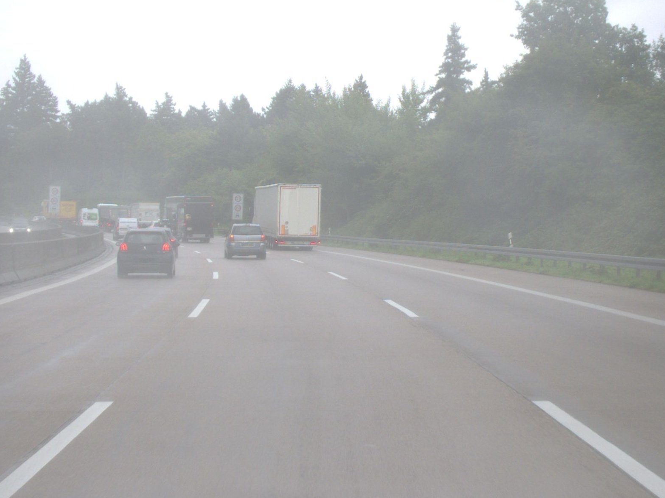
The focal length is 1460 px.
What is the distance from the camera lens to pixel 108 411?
1207 centimetres

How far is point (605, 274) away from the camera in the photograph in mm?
43416

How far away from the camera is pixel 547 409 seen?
12.3m

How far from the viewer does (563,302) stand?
29248 mm

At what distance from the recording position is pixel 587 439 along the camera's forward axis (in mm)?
10597

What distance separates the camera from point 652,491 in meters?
8.40

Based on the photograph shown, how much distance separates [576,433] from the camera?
1085 cm

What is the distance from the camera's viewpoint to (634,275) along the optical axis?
40.3 m

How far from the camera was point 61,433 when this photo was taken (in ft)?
35.0
